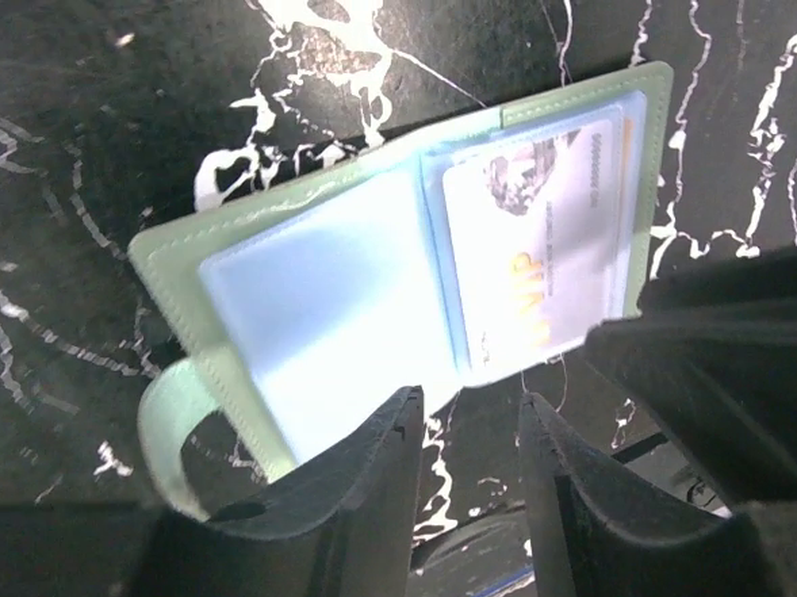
side-to-side offset of the pale credit card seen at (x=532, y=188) from fingertips
Use cm. Answer: 1.9 centimeters to the right
Which direction, left or right, aligns the end effector with the card holder seen at (x=329, y=284)? Answer: Left
Is the gripper going to be short of the card holder seen at (x=329, y=284) even after moving 1 centimeter in the direction it points? Yes or no? Answer: Yes
